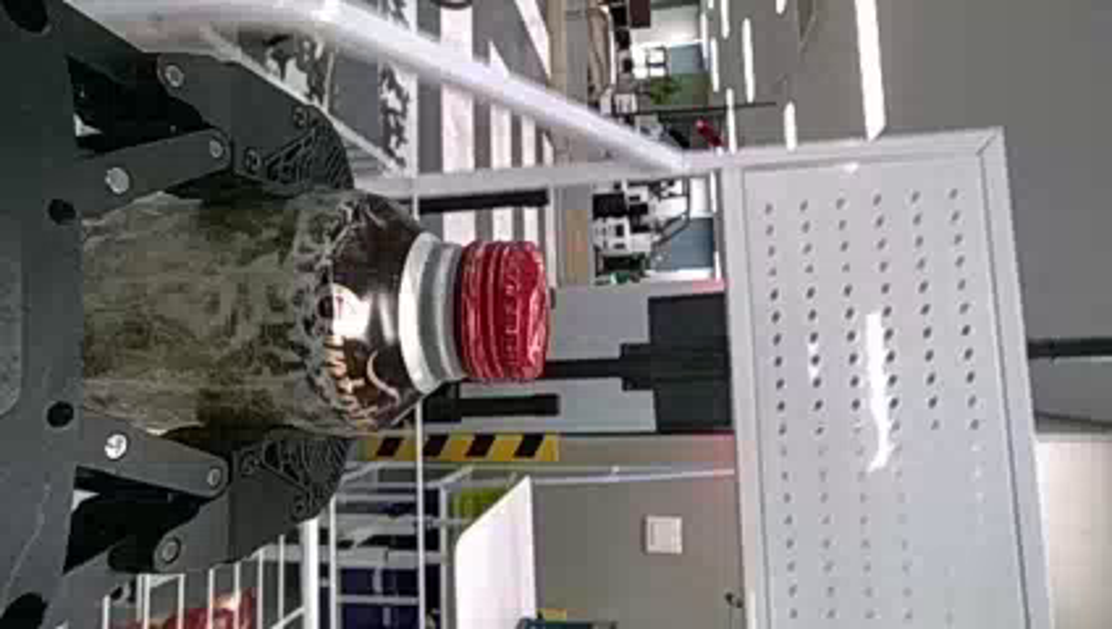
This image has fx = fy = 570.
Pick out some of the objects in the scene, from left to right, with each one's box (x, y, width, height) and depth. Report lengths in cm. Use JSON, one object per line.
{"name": "white wall switch", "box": [645, 516, 37, 40], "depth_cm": 199.2}
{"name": "white perforated metal panel", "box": [724, 134, 325, 495], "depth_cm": 39.1}

